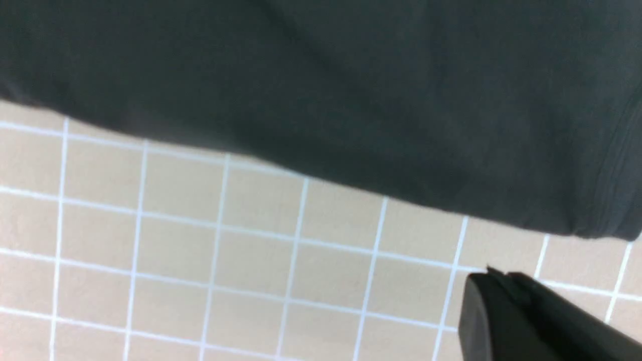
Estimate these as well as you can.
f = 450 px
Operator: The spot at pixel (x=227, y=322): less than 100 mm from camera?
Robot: Nope.
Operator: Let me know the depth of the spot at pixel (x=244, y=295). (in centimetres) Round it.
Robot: 28 cm.
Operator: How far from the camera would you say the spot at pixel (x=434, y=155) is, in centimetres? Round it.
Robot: 24 cm.
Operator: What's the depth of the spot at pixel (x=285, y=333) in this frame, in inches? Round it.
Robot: 11 in.
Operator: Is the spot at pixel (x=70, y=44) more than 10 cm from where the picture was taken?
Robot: Yep.
